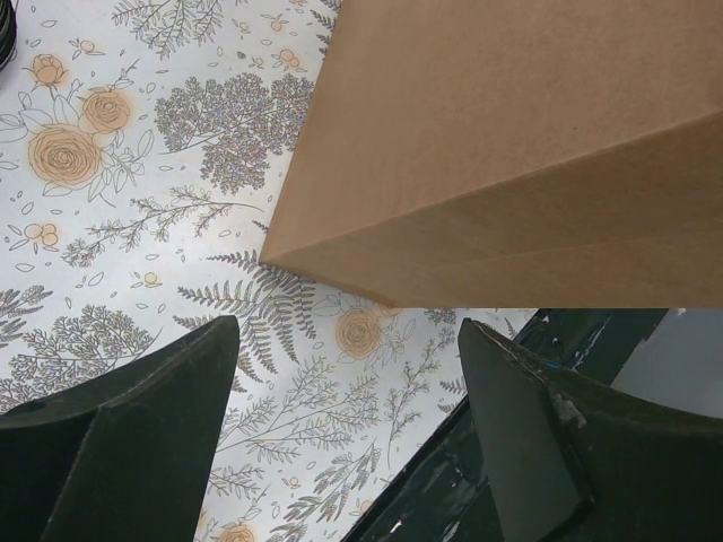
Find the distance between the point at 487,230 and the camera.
That's 15.7 centimetres.

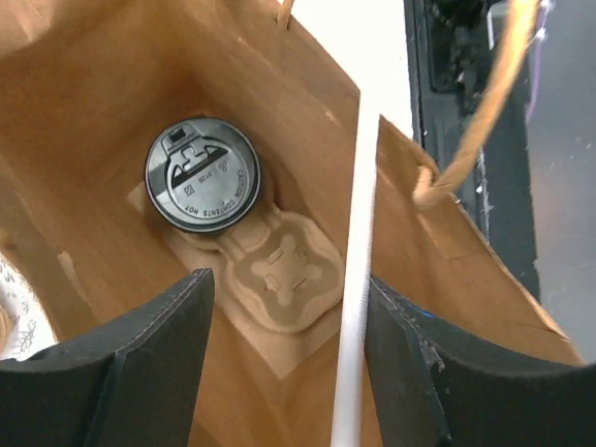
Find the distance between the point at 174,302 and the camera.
That's 10.6 centimetres.

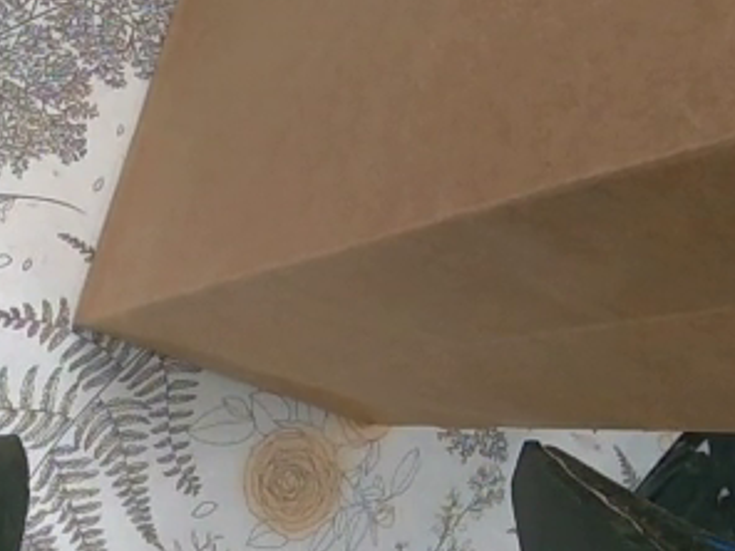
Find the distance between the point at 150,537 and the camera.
That's 32.0 centimetres.

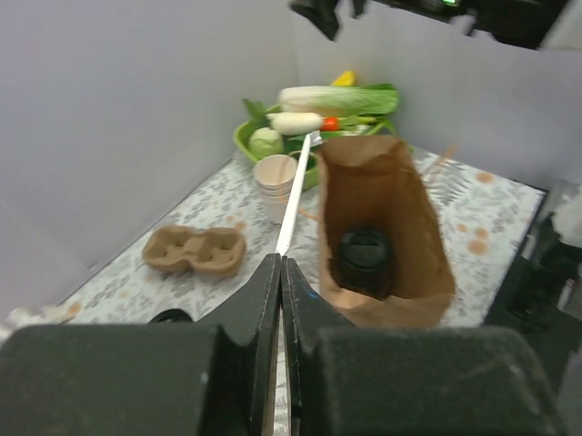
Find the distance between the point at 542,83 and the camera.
That's 70.7 centimetres.

